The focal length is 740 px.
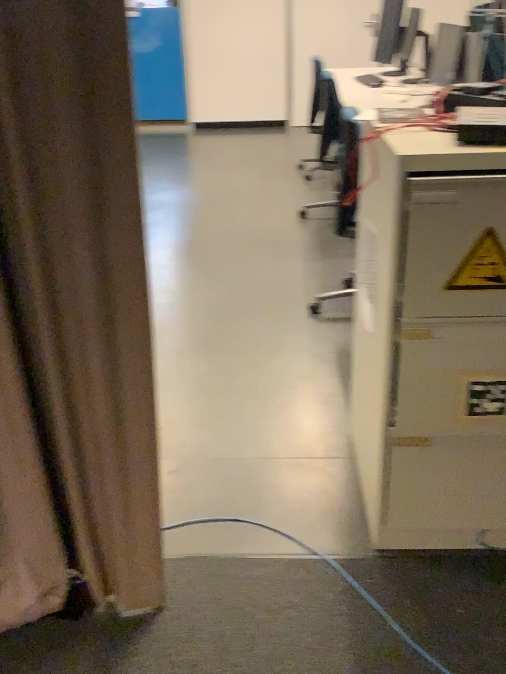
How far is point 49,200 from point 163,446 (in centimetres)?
131

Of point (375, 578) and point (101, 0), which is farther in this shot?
point (375, 578)

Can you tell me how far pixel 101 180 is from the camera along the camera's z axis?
1.44 meters

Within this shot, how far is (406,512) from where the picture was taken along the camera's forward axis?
2.05 m

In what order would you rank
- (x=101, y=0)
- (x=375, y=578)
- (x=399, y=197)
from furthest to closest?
(x=375, y=578), (x=399, y=197), (x=101, y=0)

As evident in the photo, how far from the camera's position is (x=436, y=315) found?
1734 millimetres

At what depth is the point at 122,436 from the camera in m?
1.70

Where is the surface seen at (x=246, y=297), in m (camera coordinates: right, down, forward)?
(-0.03, -0.20, 3.78)

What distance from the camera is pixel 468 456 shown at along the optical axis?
1.96 metres

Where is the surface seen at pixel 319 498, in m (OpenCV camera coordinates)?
(0.21, 0.50, 2.31)

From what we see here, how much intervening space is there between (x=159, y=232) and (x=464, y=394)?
3294 mm

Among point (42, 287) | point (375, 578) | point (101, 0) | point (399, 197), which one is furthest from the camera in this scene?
point (375, 578)

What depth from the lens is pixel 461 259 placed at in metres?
1.67

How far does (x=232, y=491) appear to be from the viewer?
2.35 meters

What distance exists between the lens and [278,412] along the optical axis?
277cm

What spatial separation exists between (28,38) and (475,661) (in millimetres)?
1658

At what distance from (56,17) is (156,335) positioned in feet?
7.11

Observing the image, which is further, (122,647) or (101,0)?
(122,647)

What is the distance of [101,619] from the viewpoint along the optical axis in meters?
1.88

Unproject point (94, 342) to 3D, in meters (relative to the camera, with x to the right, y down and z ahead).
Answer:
(-0.34, 0.01, 1.59)

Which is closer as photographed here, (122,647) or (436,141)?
(436,141)

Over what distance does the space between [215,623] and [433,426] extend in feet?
2.43

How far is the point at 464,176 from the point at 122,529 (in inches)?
45.5
